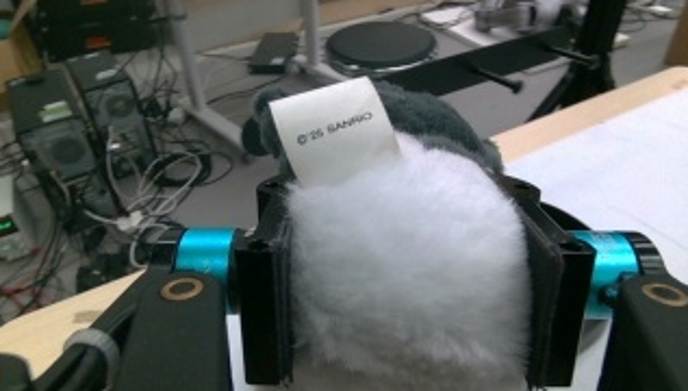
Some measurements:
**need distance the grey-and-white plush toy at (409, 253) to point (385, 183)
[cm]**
1.4 cm

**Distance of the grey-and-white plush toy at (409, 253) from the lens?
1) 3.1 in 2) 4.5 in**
1) 3.1 in

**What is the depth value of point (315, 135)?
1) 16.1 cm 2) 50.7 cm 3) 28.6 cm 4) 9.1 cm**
4) 9.1 cm

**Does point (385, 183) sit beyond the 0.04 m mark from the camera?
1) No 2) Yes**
2) Yes

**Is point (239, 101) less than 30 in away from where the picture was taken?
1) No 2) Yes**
1) No

